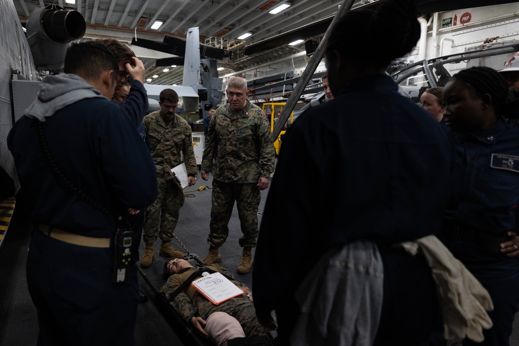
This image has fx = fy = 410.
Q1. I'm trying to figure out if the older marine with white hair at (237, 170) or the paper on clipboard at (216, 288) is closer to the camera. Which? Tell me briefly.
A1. The paper on clipboard, it seems.

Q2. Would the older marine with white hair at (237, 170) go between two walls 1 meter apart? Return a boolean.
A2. True

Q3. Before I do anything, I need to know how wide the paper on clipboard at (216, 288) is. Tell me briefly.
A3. Just about 0.18 meters.

